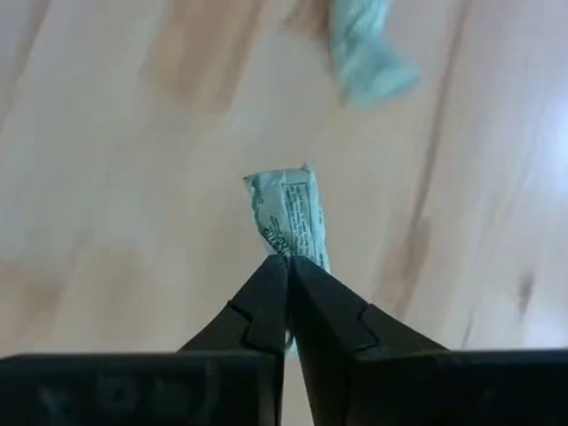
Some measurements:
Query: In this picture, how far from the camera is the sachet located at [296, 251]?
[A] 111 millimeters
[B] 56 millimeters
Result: A
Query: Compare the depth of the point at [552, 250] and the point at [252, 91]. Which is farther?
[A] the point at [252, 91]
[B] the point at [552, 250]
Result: B
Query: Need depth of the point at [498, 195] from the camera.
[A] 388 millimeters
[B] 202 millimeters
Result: B
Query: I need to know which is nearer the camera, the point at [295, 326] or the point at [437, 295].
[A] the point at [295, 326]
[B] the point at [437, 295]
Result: A
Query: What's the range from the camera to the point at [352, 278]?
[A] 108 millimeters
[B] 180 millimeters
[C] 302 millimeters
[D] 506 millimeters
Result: B
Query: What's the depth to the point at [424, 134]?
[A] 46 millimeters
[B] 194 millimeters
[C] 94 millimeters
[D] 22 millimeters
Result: B
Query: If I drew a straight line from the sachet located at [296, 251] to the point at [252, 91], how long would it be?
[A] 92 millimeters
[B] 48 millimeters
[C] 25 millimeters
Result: A
